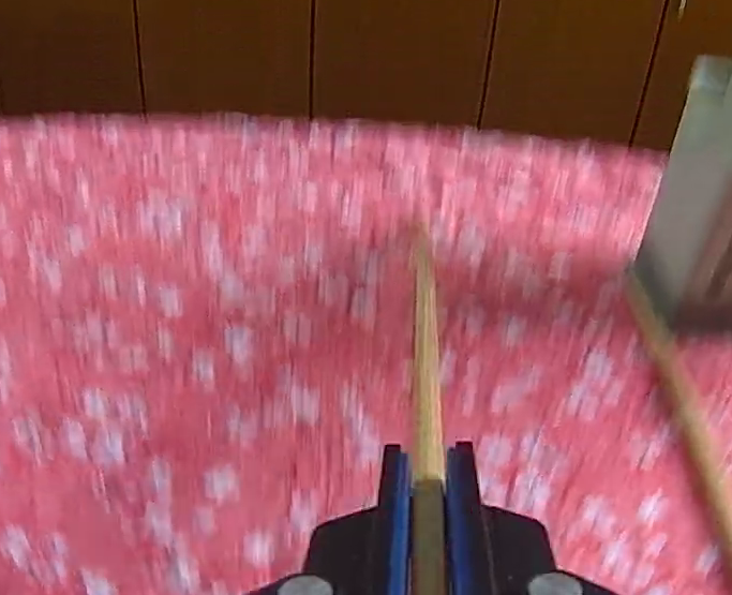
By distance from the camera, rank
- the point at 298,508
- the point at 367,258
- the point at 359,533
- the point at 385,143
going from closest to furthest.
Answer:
the point at 359,533 < the point at 298,508 < the point at 367,258 < the point at 385,143

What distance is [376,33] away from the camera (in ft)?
4.329

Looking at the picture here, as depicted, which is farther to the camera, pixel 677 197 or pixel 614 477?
pixel 677 197

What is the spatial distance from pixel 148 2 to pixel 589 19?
3.116 ft

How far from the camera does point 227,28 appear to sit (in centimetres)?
130.1

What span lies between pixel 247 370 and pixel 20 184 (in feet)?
0.669

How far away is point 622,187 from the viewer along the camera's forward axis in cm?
36.8

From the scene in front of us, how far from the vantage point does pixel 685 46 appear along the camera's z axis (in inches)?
51.63

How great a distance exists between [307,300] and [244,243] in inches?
1.98

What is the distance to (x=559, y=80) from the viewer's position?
1.385 metres

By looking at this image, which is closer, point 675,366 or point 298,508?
point 298,508

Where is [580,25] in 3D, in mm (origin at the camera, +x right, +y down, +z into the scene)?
(455, -596, 1293)

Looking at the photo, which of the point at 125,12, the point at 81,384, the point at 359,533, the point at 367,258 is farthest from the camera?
the point at 125,12

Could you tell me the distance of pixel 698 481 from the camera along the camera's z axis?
21.6 centimetres

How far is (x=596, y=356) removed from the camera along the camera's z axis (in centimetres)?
26.5

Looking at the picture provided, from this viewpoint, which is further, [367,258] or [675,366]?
[367,258]

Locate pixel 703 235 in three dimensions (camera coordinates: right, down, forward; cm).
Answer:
(13.5, -2.6, 24.0)

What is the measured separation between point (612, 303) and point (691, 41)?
132.9 cm

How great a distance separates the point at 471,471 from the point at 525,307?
0.186 m

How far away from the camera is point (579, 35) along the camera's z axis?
1.311m

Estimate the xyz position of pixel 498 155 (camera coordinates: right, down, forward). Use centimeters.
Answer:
(7.9, -8.5, 38.5)

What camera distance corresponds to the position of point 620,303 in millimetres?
290

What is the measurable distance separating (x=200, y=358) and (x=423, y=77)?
1.255 meters
